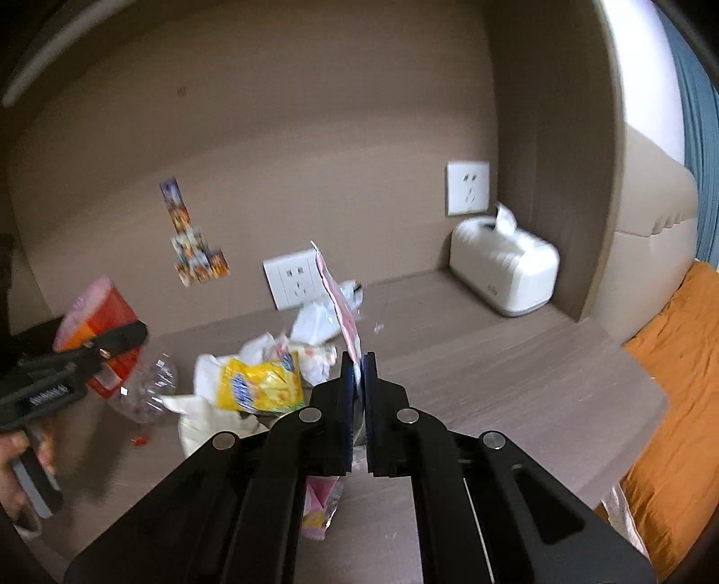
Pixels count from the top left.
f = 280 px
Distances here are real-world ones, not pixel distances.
From pixel [135, 253] to pixel [352, 202] it is 35 cm.
For pixel [298, 109] versus pixel [352, 202], the deeper object is pixel [352, 202].
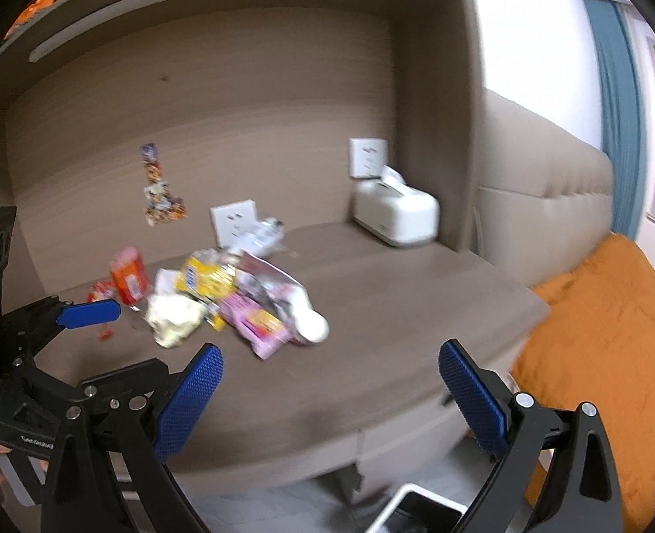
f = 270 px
From pixel [411, 458] to pixel [467, 210] it is 52 cm.
For pixel [467, 210] versus pixel [329, 341], the deeper object is pixel [467, 210].
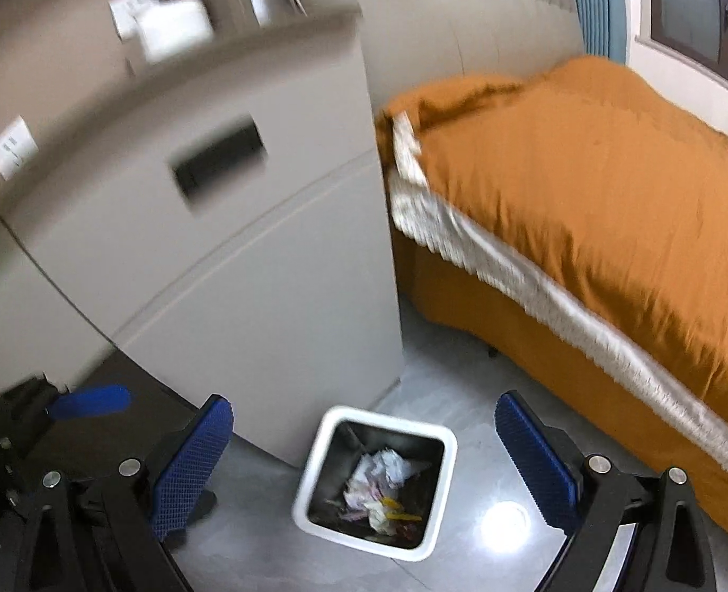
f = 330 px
From pixel [186, 471] to pixel [258, 443] it is 44 cm.
For pixel [186, 471] versus pixel [429, 371], the deeper object is pixel [429, 371].
